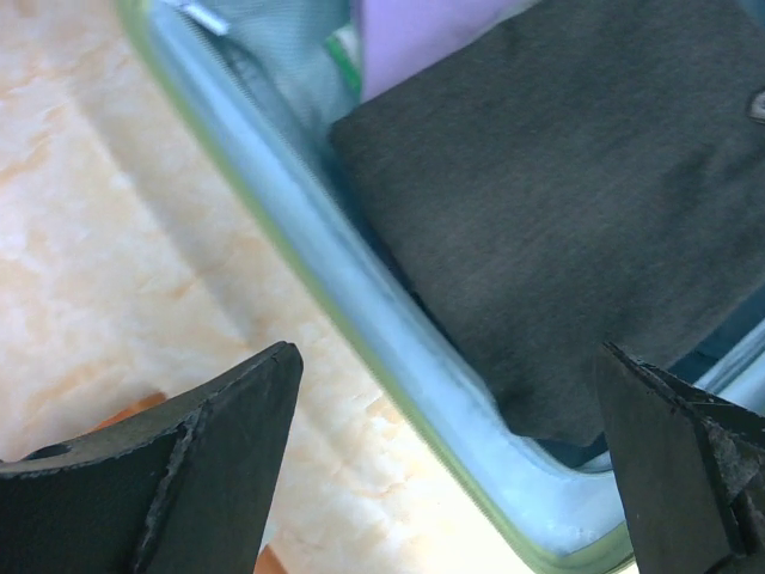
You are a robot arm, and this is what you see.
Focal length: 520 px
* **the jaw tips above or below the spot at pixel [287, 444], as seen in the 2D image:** Above
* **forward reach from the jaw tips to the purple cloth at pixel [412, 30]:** 24.1 cm
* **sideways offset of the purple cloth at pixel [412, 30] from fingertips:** Left by 2.0 cm
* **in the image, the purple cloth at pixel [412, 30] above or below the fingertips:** Above
